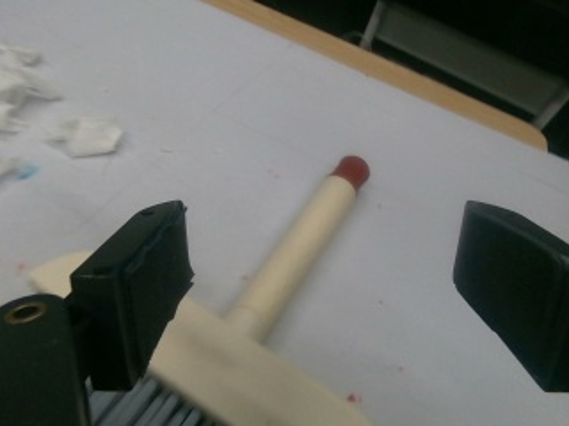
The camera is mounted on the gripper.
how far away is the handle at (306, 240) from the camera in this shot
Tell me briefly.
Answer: Roughly 21.2cm.
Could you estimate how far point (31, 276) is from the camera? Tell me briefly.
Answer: About 15.2cm from the camera.
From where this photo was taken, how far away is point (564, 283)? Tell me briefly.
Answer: About 6.6cm from the camera.
